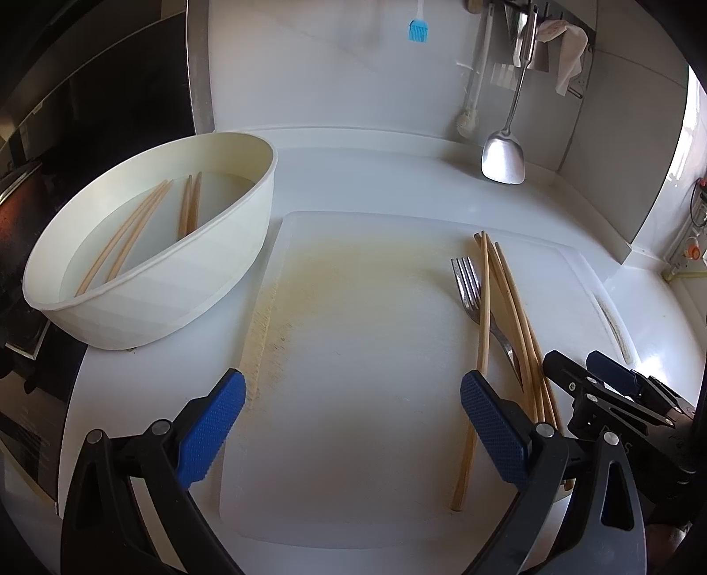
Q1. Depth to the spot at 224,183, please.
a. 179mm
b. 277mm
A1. b. 277mm

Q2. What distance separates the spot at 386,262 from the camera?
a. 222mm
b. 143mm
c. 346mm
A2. a. 222mm

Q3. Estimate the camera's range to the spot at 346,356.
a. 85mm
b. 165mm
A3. b. 165mm

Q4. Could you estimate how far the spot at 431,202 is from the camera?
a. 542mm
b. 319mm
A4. b. 319mm

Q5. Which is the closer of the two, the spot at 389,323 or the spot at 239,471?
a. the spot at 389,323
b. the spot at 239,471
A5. b. the spot at 239,471

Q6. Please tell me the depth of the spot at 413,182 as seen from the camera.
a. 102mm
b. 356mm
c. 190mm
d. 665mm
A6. b. 356mm

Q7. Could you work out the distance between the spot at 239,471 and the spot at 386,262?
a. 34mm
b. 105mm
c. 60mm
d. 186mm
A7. d. 186mm

